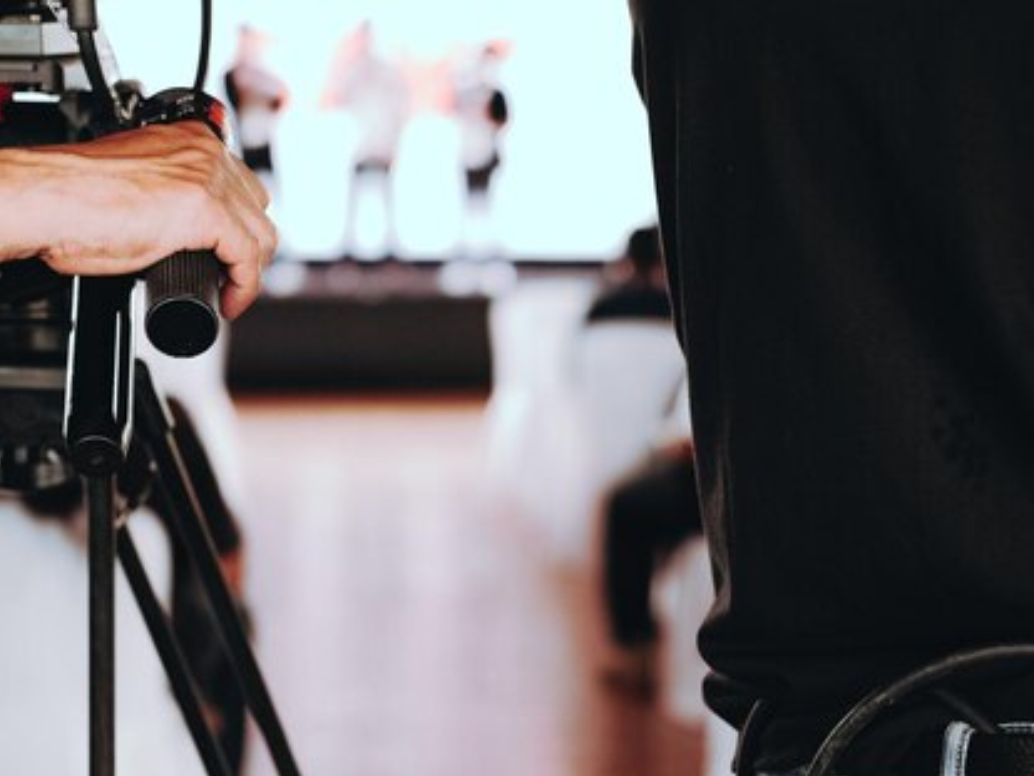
### How much jaw opening does the black camera handle grip at (x=185, y=269) require in m?
0.03 metres

### Say which is more distant from the camera: the tripod leg at (x=212, y=764) or the black camera handle grip at (x=185, y=269).
[1] the tripod leg [2] the black camera handle grip
1

### In the real world, how long is the black camera handle grip at (x=185, y=269)?
[1] 0.23 metres [2] 0.07 metres [3] 0.12 metres [4] 0.42 metres
3

